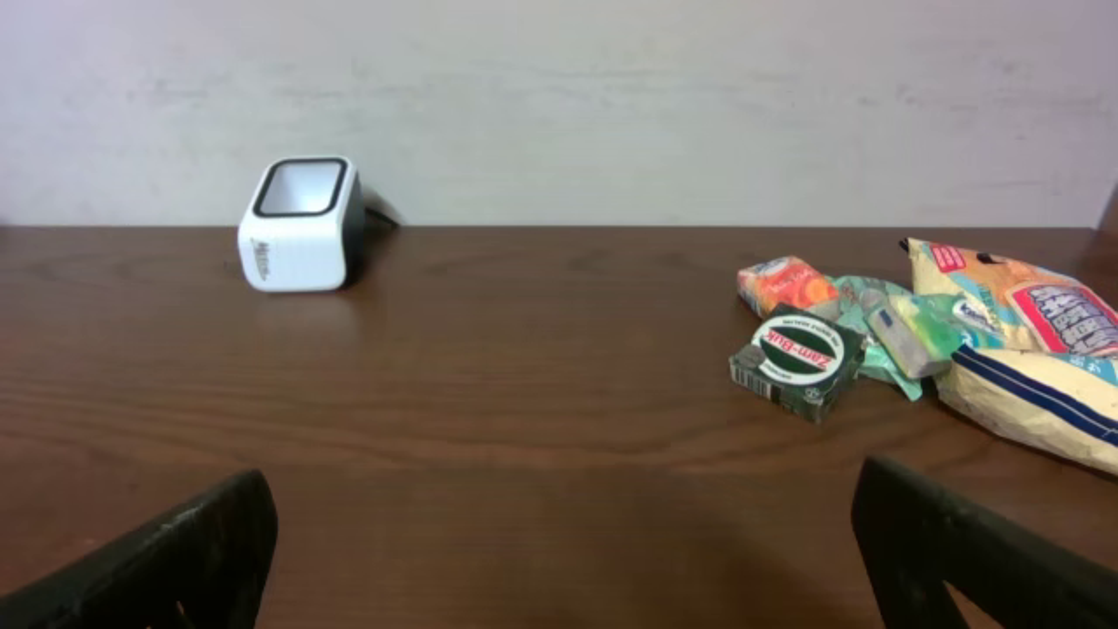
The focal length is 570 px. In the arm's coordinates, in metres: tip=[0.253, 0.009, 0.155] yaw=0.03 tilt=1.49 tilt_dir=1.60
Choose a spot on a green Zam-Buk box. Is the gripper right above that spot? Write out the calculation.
Green Zam-Buk box: at (797, 364)
Spot straight below the gripper: below the image
Error right in the image ≈ 0.149 m
Error up in the image ≈ 0.231 m
Image right, in the arm's axes = (cos(yaw), sin(yaw)) = (cos(0.03), sin(0.03)) = (1.000, 0.030)
Image up, in the arm's axes = (-sin(yaw), cos(yaw)) = (-0.030, 1.000)
Move = error right · image right + error up · image up = 0.149 · (1.000, 0.030) + 0.231 · (-0.030, 1.000) = (0.142, 0.235) m
New position = tip + move = (0.253, 0.009) + (0.142, 0.235) = (0.395, 0.244) m
Length of the move = √(0.142² + 0.235²) = 0.275 m
Lined up (within 0.02 m)? 0.275 ≥ 0.02, so no
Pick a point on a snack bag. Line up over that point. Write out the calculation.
Snack bag: at (1050, 315)
Spot straight below the gripper: below the image
Error right in the image ≈ 0.330 m
Error up in the image ≈ 0.266 m
Image right, in the arm's axes = (cos(yaw), sin(yaw)) = (cos(0.03), sin(0.03)) = (1.000, 0.030)
Image up, in the arm's axes = (-sin(yaw), cos(yaw)) = (-0.030, 1.000)
Move = error right · image right + error up · image up = 0.330 · (1.000, 0.030) + 0.266 · (-0.030, 1.000) = (0.322, 0.276) m
New position = tip + move = (0.253, 0.009) + (0.322, 0.276) = (0.575, 0.285) m
Length of the move = √(0.322² + 0.276²) = 0.424 m
Lined up before moving (within 0.02 m)? 0.424 ≥ 0.02, so no
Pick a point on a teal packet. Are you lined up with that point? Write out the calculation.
Teal packet: at (879, 367)
Spot straight below the gripper: below the image
Error right in the image ≈ 0.216 m
Error up in the image ≈ 0.252 m
Image right, in the arm's axes = (cos(yaw), sin(yaw)) = (cos(0.03), sin(0.03)) = (1.000, 0.030)
Image up, in the arm's axes = (-sin(yaw), cos(yaw)) = (-0.030, 1.000)
Move = error right · image right + error up · image up = 0.216 · (1.000, 0.030) + 0.252 · (-0.030, 1.000) = (0.208, 0.258) m
New position = tip + move = (0.253, 0.009) + (0.208, 0.258) = (0.461, 0.267) m
Length of the move = √(0.208² + 0.258²) = 0.331 m
Lined up (within 0.02 m)? 0.331 ≥ 0.02, so no
